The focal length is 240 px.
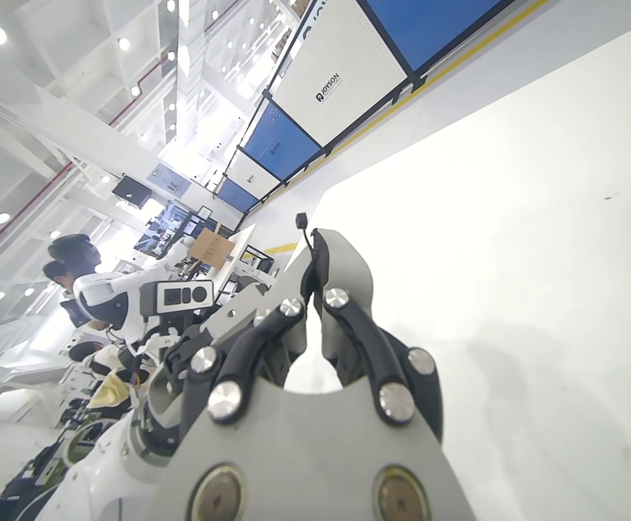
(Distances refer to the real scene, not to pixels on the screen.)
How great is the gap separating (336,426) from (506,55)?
6.851ft

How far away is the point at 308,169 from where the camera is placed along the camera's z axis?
3.331 m

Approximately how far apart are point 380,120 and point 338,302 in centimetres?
259.7

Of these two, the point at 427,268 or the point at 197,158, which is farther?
the point at 197,158

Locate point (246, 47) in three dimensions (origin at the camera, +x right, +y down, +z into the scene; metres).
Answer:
(-1.498, -4.100, 4.478)

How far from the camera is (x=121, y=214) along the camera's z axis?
435.8 cm

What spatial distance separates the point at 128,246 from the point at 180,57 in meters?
3.766

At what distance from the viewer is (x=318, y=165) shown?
3049 mm

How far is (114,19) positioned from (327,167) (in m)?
4.268

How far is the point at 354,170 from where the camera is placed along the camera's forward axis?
83.06 inches

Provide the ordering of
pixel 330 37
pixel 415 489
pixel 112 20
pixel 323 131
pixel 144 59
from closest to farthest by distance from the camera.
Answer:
pixel 415 489 → pixel 330 37 → pixel 323 131 → pixel 112 20 → pixel 144 59

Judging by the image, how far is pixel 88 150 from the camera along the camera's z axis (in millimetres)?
3661

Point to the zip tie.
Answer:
(302, 220)

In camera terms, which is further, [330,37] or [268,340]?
[330,37]

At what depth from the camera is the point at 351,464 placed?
5.1cm

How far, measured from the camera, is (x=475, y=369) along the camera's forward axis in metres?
0.194

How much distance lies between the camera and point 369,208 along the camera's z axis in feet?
1.493

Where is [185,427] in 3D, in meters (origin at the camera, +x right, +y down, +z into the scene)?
(-0.038, 0.050, 0.061)
